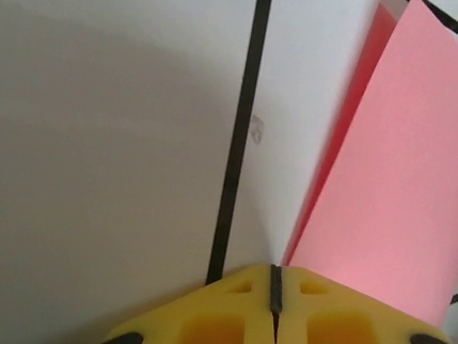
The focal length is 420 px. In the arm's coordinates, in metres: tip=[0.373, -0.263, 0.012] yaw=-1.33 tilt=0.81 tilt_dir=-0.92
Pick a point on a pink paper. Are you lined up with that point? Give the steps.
Pink paper: pixel (392, 225)
Spot straight below the gripper: (266, 281)
Offset right in the picture ≈ 0.050 m
Offset up in the picture ≈ 0.000 m
Picture right, in the arm's axes = (cos(yaw), sin(yaw)) = (cos(-1.33), sin(-1.33)) = (0.238, -0.971)
Picture up, in the arm's axes = (-sin(yaw), cos(yaw)) = (0.971, 0.238)
Move = offset right × picture right + offset up × picture up = 0.050 × (0.238, -0.971) + 0.000 × (0.971, 0.238) = (0.012, -0.049) m
Target = tip + move = (0.373, -0.263) + (0.012, -0.049) = (0.385, -0.312) m
Length of the move = √(0.012² + (-0.049)²) = 0.050 m
Lined up (within 0.02 m)? 0.050 ≥ 0.02, so no
